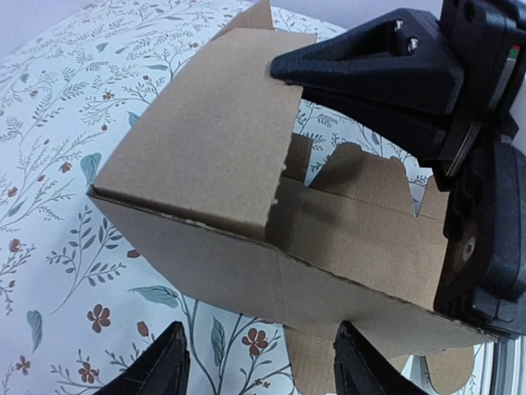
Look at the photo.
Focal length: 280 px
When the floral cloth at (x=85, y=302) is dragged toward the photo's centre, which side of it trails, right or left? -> left
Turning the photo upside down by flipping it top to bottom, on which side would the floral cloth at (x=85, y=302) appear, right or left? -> left
